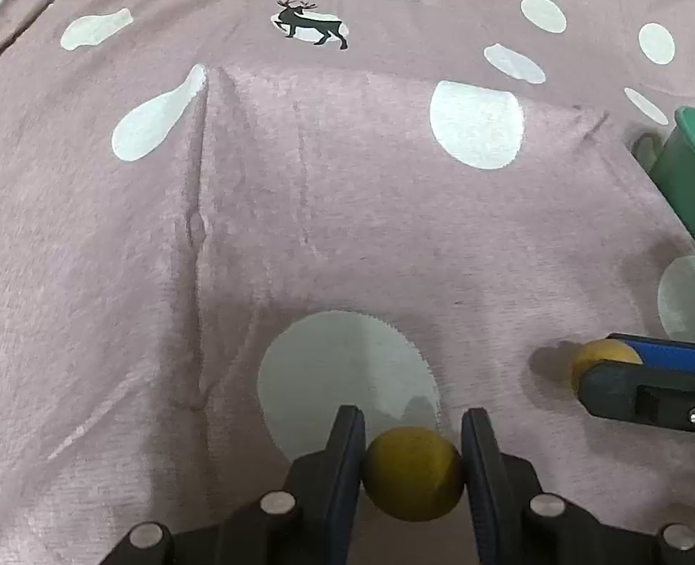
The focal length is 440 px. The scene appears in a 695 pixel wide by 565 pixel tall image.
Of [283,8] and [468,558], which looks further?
[283,8]

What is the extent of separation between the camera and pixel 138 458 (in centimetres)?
10.1

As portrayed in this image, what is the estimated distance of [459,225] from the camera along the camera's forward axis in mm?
220

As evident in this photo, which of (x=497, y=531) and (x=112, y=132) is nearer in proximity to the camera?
(x=497, y=531)

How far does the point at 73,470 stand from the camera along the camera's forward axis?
0.320ft

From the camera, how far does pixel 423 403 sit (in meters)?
0.160

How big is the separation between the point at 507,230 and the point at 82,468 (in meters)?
0.219

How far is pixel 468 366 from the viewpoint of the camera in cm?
17.2

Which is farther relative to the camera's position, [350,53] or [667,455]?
[350,53]

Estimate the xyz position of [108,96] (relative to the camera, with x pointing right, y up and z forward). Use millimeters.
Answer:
(-155, 117, 233)

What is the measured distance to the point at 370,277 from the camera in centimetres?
19.0

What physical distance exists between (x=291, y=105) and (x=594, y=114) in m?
0.226

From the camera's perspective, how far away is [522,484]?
8.0 cm

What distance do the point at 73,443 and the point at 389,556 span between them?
0.103 metres

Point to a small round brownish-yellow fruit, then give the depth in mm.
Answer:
(414, 473), 100 mm

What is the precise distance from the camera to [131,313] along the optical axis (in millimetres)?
132

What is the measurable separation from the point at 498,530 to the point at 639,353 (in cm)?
10.5

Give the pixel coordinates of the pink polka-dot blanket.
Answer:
[309, 214]

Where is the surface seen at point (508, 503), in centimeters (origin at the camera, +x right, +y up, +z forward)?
(3.0, -4.3, 7.4)
